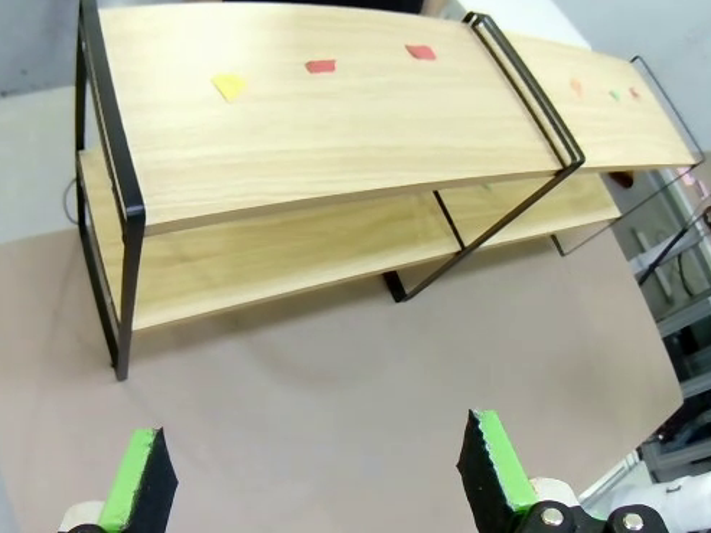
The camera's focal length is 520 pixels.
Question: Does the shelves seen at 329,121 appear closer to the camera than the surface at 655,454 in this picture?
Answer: yep

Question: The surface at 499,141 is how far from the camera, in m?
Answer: 0.456 m

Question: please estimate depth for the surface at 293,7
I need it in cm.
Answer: 41.8 cm

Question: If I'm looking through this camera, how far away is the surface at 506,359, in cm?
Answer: 79.9 cm

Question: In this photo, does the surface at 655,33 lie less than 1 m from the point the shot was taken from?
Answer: nope

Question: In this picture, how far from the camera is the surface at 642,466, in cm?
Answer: 103.1 cm

